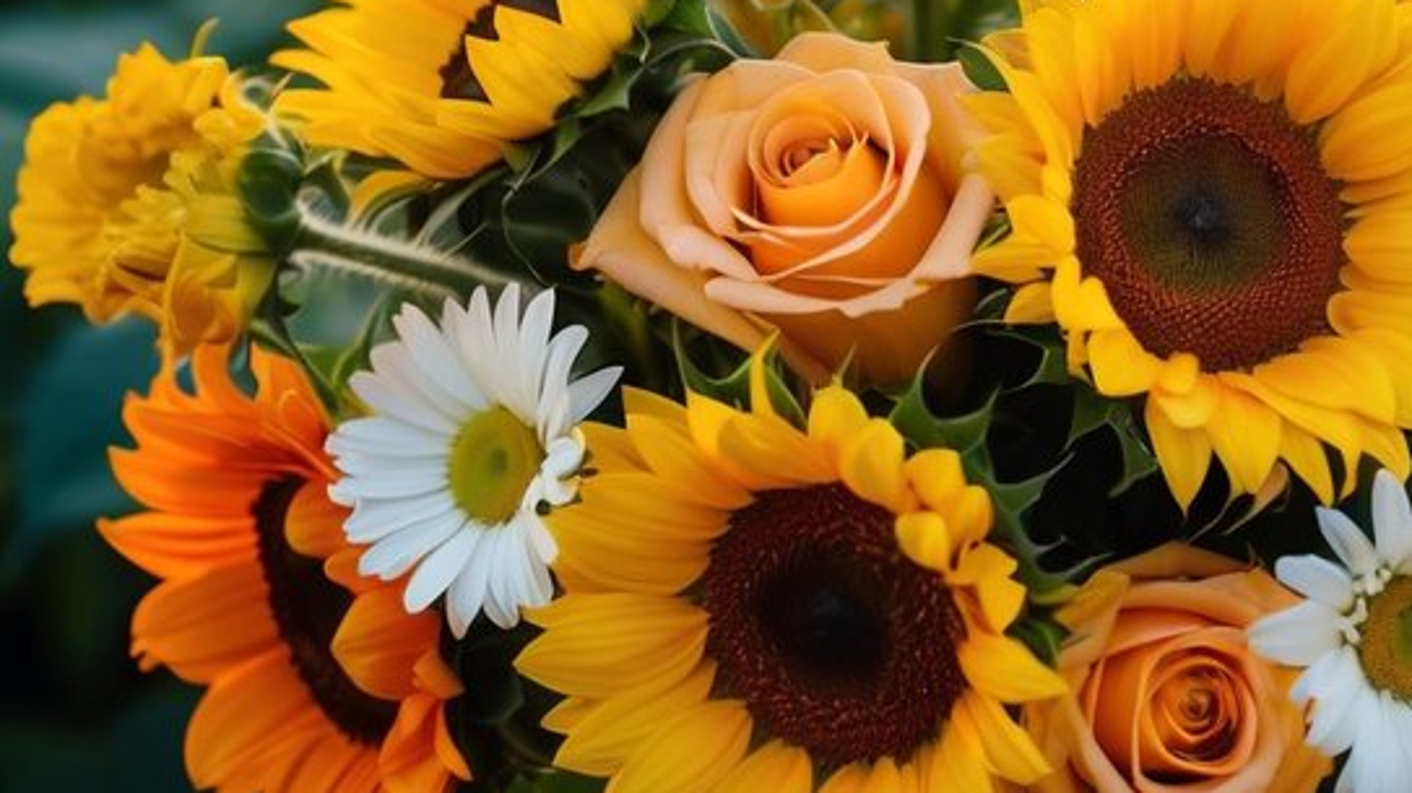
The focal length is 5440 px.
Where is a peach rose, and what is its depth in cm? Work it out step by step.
Pixel: (807, 206)
Edge pixels: (570, 248), (994, 193)
Size in pixels = √((994 - 570)² + (248 - 193)²) = 428 px
Actual size ≈ 9.3 cm
Distance = focal length · actual size / size in pixels = 5440 · 9.3 / 428 = 118.2 cm
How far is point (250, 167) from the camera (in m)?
1.222
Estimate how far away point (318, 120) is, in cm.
122.6
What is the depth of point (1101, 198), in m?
1.193
